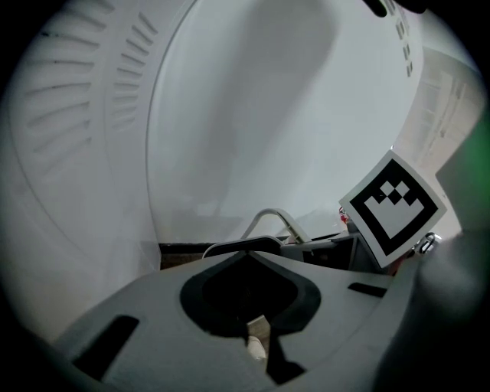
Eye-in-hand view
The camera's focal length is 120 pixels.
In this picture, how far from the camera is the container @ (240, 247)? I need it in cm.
18.8 centimeters
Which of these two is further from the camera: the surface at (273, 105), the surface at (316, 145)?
the surface at (316, 145)
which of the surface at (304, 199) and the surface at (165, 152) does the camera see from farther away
the surface at (304, 199)
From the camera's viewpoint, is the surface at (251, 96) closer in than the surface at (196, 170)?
yes
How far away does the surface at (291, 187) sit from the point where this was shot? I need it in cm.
39.1 centimeters
